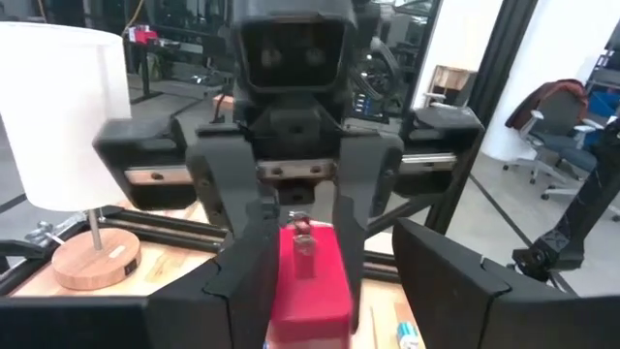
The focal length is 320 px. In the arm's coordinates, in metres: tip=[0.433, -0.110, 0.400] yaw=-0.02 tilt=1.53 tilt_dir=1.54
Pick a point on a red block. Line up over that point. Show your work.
Red block: at (313, 304)
Going straight down, the gripper lands at: (335, 255)
Error right in the picture: about -0.008 m
Error up in the picture: about -0.020 m
Picture right, in the arm's axes = (cos(yaw), sin(yaw)) = (cos(-0.02), sin(-0.02)) = (1.000, -0.020)
Picture up, in the arm's axes = (-sin(yaw), cos(yaw)) = (0.020, 1.000)
Move = error right * picture right + error up * picture up = -0.008 * (1.000, -0.020) + (-0.020) * (0.020, 1.000) = (-0.008, -0.020) m
New position = tip + move = (0.433, -0.110) + (-0.008, -0.020) = (0.425, -0.130) m
Length of the move = sqrt((-0.008)^2 + (-0.020)^2) = 0.022 m
Lined up to begin with (within 0.02 m)? 0.022 >= 0.02, so no
